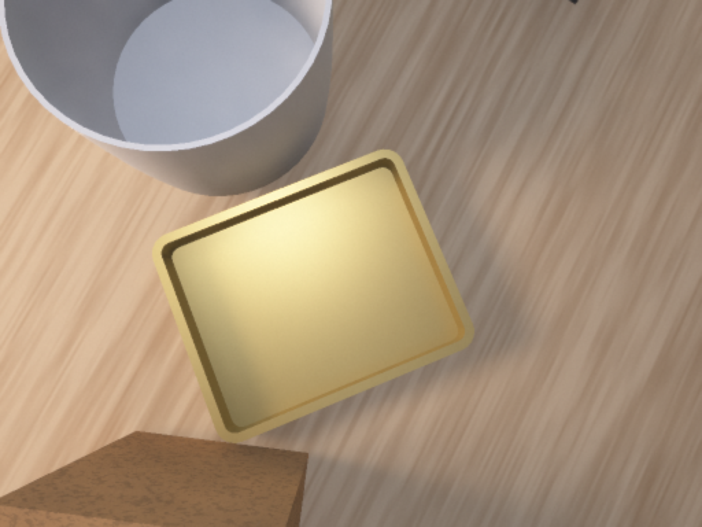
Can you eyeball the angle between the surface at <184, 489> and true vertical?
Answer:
approximately 0 degrees
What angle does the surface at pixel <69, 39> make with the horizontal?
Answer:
approximately 87 degrees
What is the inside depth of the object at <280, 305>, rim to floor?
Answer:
approximately 0.7 inches
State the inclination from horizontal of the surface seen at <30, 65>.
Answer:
approximately 90 degrees
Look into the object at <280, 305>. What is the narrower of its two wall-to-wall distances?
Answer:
approximately 4.1 inches
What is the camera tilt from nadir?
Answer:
approximately 7 degrees
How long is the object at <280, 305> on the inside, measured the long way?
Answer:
approximately 5.2 inches
